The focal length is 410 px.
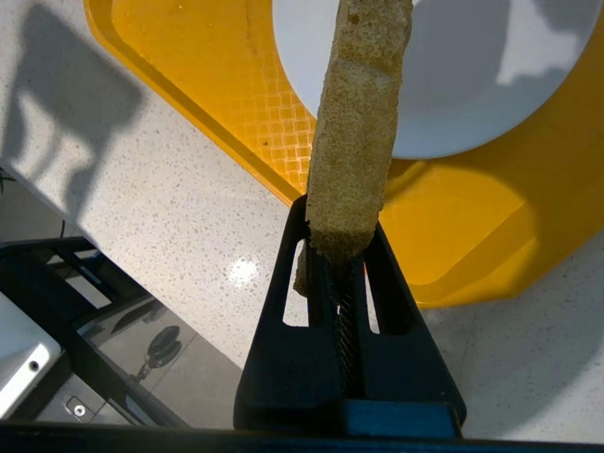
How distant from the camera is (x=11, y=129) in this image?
1.310 feet

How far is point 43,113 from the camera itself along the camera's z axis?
1.261 ft

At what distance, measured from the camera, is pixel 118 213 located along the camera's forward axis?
0.40 meters

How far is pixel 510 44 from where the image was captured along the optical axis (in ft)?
0.76

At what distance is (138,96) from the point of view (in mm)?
355

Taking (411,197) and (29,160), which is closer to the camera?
(411,197)

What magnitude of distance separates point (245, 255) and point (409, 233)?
146 millimetres

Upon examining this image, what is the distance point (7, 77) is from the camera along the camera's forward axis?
38.3cm

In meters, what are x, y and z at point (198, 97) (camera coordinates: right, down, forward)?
(-0.087, -0.108, 0.338)

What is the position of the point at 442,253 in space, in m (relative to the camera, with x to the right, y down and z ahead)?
(0.109, 0.021, 0.322)

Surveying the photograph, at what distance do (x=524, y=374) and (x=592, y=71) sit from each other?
21.5cm

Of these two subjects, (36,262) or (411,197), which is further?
(36,262)

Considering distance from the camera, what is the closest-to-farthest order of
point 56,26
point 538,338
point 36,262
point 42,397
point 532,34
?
point 532,34 < point 538,338 < point 56,26 < point 42,397 < point 36,262

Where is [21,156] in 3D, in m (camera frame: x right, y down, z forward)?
(-0.287, -0.071, 0.405)

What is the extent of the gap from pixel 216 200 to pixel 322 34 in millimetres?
168

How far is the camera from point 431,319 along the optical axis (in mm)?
314

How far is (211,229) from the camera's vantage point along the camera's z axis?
0.37m

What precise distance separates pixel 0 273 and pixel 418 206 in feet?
1.45

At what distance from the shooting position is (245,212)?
36.1 cm

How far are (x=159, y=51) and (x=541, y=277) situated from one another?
33.8 centimetres

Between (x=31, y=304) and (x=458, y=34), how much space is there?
18.76 inches

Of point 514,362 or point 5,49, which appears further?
point 5,49

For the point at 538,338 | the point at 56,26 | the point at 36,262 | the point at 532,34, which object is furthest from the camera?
the point at 36,262
